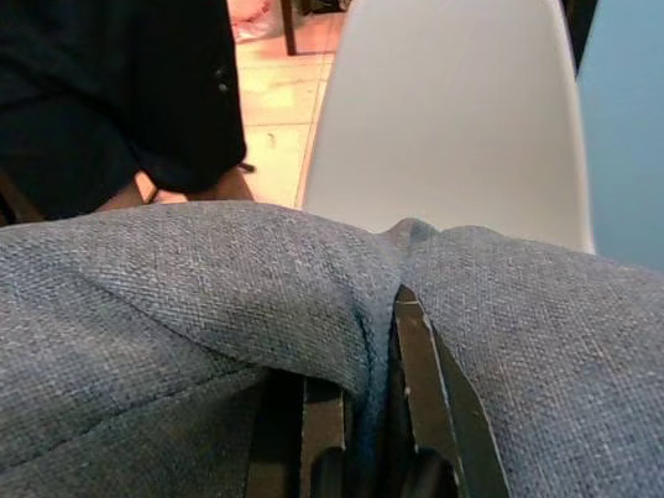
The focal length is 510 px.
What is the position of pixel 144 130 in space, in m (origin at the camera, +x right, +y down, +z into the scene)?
(-0.237, -0.150, 0.633)

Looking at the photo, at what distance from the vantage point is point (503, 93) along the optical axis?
558 millimetres

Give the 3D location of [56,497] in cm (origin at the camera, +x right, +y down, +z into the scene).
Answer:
(-3.8, 3.4, 6.9)

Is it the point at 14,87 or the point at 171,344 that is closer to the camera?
the point at 171,344

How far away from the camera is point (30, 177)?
58.2cm

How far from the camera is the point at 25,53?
52.3cm

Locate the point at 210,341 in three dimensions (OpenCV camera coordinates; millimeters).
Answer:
(-17, 13, 73)

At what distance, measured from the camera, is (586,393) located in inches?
3.13

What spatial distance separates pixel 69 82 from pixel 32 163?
0.106m

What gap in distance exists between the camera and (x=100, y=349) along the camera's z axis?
7.1cm

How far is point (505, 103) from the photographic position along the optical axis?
562 millimetres

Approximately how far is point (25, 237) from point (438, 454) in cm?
6.9

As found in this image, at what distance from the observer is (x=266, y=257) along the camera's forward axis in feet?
0.272

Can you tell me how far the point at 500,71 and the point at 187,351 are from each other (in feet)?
1.829

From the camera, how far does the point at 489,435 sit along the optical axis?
7.0 centimetres

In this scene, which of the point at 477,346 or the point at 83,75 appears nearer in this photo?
the point at 477,346

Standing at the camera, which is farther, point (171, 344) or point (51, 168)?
point (51, 168)

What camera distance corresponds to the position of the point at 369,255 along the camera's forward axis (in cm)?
9.7

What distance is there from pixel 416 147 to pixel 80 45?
0.385 m

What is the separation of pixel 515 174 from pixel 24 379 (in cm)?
59.0

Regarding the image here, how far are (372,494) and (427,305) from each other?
3.9cm
